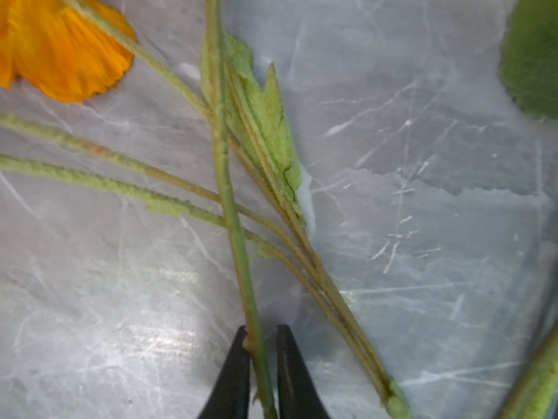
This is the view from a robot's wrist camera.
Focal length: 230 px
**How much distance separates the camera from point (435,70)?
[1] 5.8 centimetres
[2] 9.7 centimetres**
2

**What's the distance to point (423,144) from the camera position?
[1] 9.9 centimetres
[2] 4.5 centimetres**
1

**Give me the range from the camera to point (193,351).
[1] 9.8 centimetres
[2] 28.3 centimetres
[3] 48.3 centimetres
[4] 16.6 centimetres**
1

